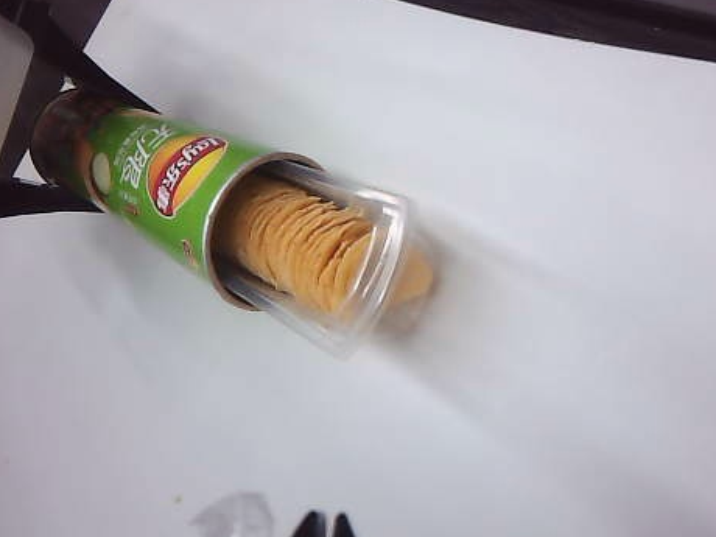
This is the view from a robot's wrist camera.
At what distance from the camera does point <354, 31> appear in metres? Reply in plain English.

Measured from the camera, point <354, 31> is 0.378 metres away.

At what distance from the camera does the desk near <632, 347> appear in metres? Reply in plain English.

Measured from the camera, the desk near <632, 347> is 0.234 metres away.

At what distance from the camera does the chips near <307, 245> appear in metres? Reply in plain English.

Measured from the camera, the chips near <307, 245> is 0.270 metres away.

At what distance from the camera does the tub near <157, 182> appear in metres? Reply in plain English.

Measured from the camera, the tub near <157, 182> is 0.318 metres away.

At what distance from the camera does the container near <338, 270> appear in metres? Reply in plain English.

Measured from the camera, the container near <338, 270> is 0.262 metres away.

